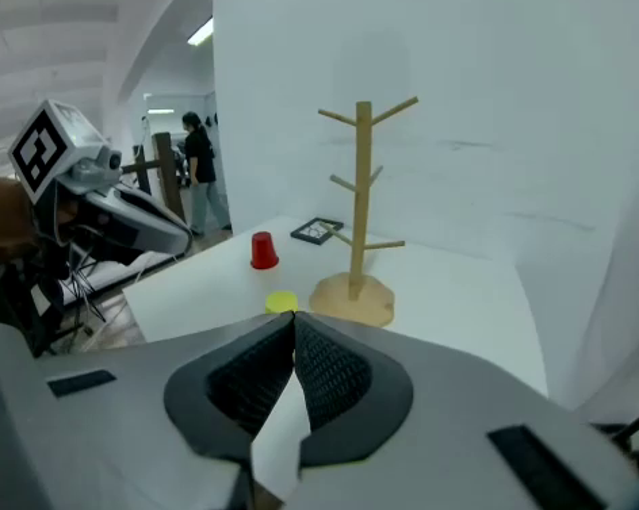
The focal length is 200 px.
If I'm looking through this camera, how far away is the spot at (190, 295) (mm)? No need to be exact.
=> 400 mm
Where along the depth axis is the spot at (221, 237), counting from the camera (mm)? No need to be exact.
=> 2452 mm
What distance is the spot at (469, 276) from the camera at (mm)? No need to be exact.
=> 441 mm
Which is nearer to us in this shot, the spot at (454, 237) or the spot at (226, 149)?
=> the spot at (454, 237)
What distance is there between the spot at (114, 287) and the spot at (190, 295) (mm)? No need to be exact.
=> 1925 mm
